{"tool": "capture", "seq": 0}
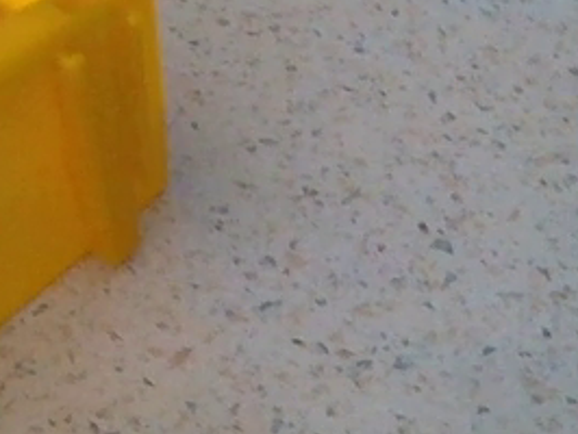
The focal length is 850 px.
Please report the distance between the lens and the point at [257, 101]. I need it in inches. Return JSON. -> {"value_in": 9.5}
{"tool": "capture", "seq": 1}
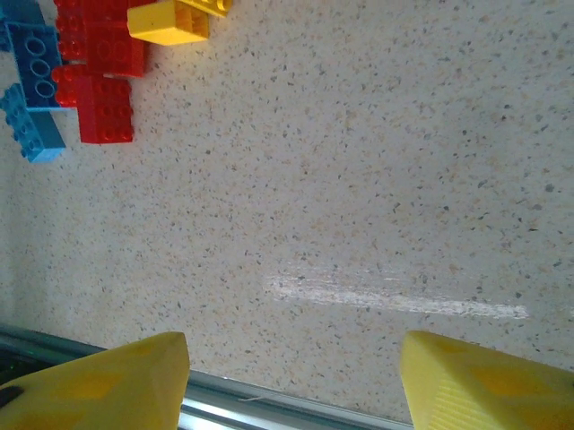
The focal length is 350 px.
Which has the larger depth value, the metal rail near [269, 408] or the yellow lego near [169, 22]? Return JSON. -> {"value": "metal rail"}
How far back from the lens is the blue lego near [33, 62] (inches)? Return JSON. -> {"value_in": 10.8}
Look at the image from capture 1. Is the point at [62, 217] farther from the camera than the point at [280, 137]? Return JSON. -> {"value": true}
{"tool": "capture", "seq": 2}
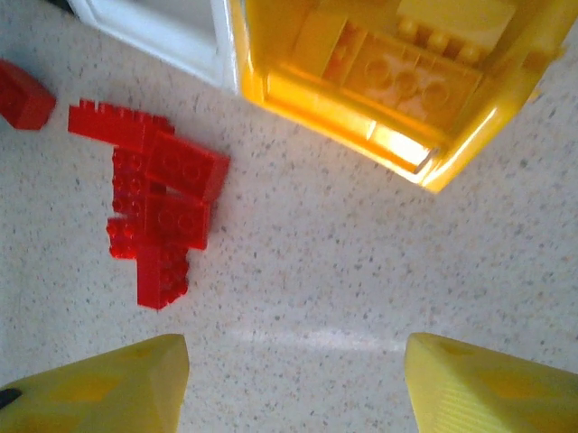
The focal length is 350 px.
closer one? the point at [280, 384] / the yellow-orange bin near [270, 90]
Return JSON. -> {"value": "yellow-orange bin near [270, 90]"}
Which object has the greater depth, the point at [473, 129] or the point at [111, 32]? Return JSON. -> {"value": "point at [111, 32]"}
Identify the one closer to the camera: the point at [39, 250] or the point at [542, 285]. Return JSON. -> {"value": "point at [542, 285]"}
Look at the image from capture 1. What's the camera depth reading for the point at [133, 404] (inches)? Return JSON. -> {"value_in": 2.5}
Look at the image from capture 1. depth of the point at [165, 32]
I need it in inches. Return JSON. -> {"value_in": 8.4}
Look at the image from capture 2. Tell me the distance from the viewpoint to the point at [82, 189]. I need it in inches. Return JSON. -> {"value_in": 11.3}
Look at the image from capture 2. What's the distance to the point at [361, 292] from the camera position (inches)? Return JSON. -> {"value_in": 9.1}
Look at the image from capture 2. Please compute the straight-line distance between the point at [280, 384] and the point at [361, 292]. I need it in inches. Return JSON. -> {"value_in": 3.9}
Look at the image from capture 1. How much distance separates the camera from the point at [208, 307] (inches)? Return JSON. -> {"value_in": 11.3}
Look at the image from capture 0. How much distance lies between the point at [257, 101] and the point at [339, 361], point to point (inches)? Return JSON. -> {"value_in": 3.3}
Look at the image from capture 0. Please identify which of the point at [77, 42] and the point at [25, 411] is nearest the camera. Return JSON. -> {"value": "point at [77, 42]"}
